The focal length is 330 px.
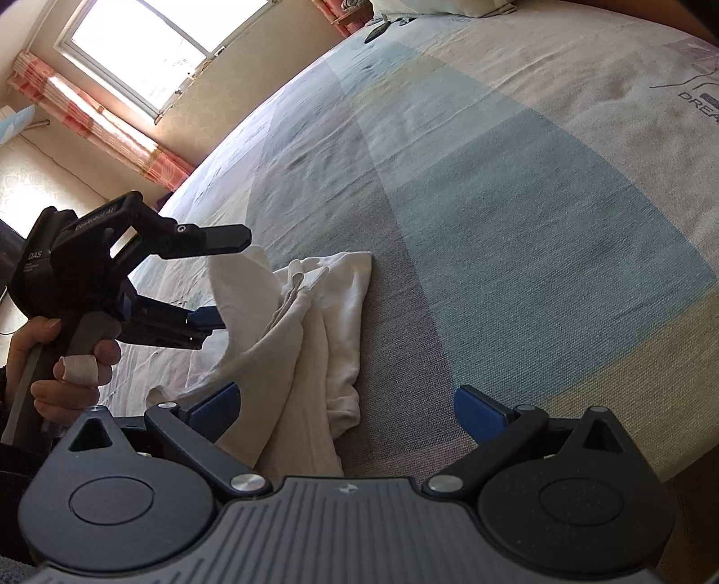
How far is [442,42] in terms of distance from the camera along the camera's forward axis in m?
0.448

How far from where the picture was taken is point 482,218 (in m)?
0.228

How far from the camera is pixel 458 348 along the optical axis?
19.7 centimetres

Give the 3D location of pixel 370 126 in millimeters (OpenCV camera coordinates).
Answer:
(31, -258, 423)

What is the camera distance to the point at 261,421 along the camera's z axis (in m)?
0.204

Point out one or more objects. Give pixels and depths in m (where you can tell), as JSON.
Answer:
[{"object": "window", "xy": [148, 49]}, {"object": "bedsheet", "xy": [516, 202], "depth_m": 0.212}, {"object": "garment", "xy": [324, 324], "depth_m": 0.263}]

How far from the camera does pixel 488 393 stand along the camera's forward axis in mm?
171

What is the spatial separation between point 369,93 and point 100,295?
0.531 meters

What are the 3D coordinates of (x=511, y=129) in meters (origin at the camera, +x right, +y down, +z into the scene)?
(0.148, -0.164, 0.247)

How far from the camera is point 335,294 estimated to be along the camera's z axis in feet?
0.917

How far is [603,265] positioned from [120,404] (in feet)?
2.553

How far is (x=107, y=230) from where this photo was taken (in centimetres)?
13.4

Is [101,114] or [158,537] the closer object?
[158,537]

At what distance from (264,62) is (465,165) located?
8.006 ft

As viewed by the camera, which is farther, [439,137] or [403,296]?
[439,137]

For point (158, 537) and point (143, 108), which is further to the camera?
point (143, 108)

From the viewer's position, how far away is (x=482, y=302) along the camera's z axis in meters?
0.199

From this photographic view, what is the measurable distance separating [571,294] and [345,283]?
0.574 ft
